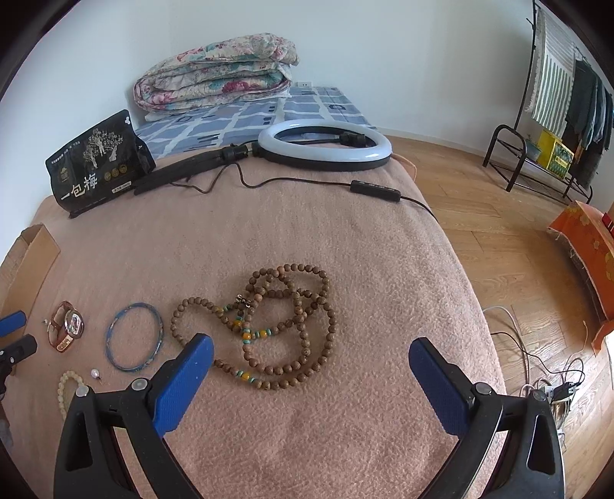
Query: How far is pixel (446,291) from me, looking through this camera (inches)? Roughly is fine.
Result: Looks like 8in.
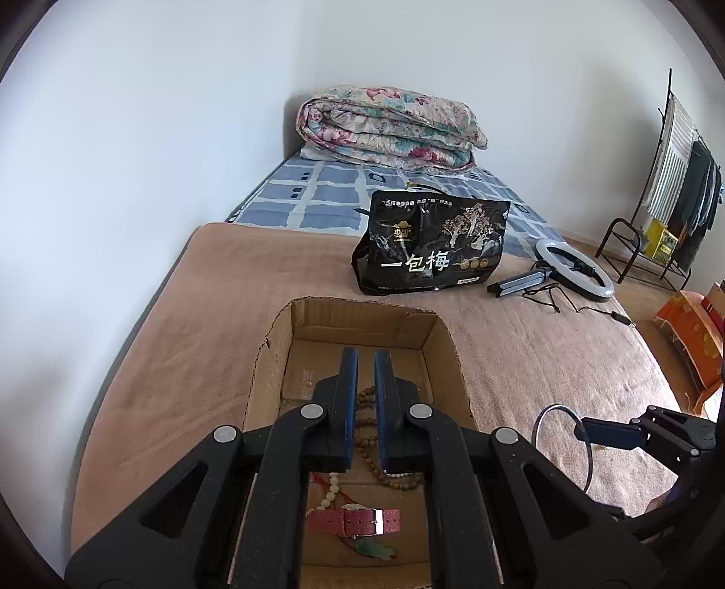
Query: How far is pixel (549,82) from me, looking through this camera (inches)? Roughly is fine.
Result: Looks like 41in.
